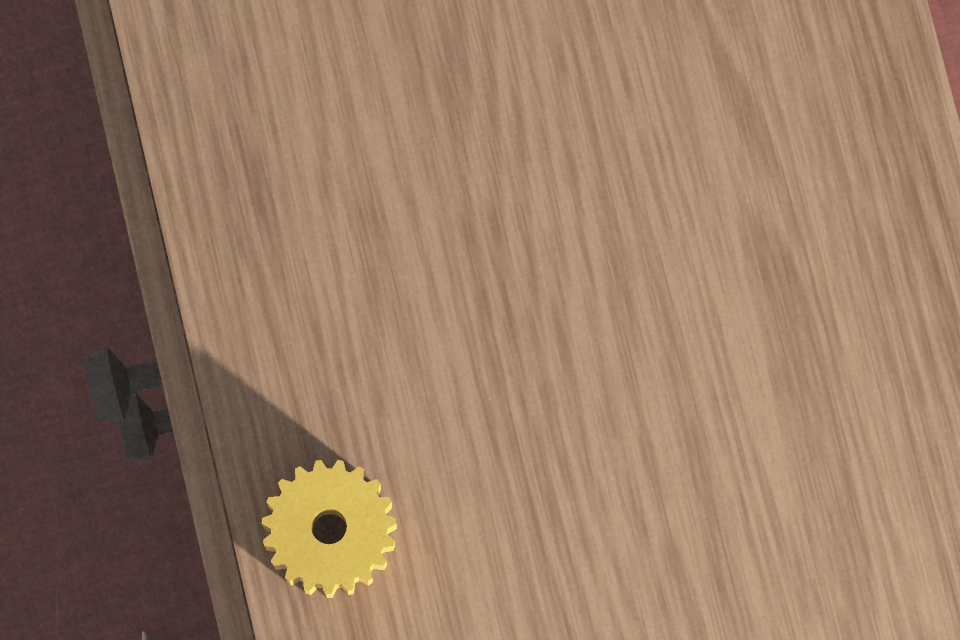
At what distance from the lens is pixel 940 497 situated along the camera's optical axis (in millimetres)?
1164

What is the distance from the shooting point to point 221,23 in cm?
118.3

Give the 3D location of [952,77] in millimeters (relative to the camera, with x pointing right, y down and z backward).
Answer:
(207, -106, -1474)

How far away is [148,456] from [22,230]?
144mm

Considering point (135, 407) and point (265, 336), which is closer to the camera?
point (265, 336)

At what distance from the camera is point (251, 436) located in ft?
3.812

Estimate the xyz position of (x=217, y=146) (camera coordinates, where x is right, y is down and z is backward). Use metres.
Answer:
(-0.092, -0.061, -1.176)

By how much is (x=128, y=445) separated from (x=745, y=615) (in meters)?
0.314

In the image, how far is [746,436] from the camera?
1.166m

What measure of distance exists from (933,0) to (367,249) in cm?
40.5

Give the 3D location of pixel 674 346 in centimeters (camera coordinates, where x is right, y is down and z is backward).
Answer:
(6.8, 0.9, -117.0)

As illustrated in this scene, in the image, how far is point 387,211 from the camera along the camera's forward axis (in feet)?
3.853

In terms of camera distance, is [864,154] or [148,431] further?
[148,431]

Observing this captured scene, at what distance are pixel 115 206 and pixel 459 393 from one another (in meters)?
0.336

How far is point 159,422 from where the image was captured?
1366 millimetres

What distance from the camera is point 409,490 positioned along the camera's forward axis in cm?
116.0

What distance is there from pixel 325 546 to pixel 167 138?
0.514 feet

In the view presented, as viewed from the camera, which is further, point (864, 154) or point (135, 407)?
point (135, 407)

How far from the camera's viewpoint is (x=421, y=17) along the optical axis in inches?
46.65

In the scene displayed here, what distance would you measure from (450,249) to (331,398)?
6.7 centimetres

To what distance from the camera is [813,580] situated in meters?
1.159
